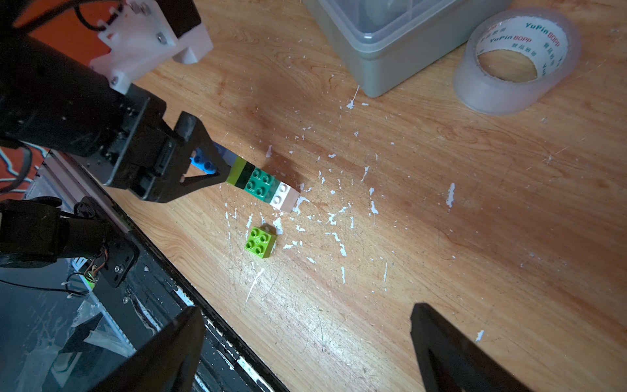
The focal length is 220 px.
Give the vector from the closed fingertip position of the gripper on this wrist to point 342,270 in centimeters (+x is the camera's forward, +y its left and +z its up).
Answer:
(18.7, -4.5, -4.4)

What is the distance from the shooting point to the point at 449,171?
269 mm

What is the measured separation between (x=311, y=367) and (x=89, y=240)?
42.1 centimetres

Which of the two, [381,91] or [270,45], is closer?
[381,91]

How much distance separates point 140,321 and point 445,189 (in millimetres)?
489

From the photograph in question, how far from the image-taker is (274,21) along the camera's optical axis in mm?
404

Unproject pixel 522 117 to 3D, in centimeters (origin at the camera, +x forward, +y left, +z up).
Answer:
(25.7, -25.3, 8.0)

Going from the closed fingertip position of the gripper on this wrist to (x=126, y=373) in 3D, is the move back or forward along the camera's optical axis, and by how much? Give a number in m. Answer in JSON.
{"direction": "back", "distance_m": 0.033}

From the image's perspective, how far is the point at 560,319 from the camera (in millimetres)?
214

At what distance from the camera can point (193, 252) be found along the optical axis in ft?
1.163

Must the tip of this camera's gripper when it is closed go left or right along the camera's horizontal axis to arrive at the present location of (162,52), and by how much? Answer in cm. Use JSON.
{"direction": "left", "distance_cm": 11.1}

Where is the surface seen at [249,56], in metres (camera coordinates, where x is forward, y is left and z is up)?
(0.405, 0.106, 0.231)

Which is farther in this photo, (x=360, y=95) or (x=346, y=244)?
(x=360, y=95)

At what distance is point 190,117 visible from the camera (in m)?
0.183

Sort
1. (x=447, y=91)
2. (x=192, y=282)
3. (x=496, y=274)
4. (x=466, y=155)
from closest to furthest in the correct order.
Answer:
(x=496, y=274) < (x=466, y=155) < (x=447, y=91) < (x=192, y=282)

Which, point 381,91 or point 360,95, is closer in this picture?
point 381,91

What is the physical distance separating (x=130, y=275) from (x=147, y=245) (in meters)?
0.052

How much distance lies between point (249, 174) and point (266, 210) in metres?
0.073

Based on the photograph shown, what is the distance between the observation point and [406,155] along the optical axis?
0.943 feet

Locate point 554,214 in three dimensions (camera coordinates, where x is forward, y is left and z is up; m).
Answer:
(0.231, -0.261, -0.024)

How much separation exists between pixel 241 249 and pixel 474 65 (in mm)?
365

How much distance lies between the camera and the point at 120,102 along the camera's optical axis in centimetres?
16.6

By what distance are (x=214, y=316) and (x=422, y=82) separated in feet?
1.415

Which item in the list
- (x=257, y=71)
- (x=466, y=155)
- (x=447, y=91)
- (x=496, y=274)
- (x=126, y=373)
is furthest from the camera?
(x=257, y=71)

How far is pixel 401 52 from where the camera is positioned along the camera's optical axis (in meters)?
0.233

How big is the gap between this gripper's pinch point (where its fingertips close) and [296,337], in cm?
22.5

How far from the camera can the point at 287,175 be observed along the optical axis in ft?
1.092
